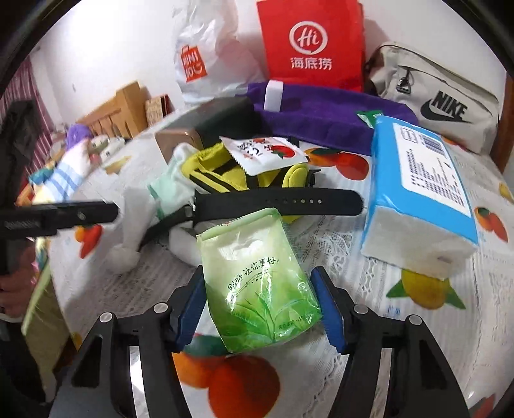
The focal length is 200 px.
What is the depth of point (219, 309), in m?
0.096
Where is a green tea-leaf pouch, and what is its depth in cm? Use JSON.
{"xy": [260, 283], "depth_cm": 10.1}
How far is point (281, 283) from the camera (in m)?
0.101
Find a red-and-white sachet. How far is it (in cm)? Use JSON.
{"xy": [263, 154], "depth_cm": 15.7}
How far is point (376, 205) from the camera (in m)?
0.100
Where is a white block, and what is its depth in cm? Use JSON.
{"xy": [273, 93], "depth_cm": 29.8}
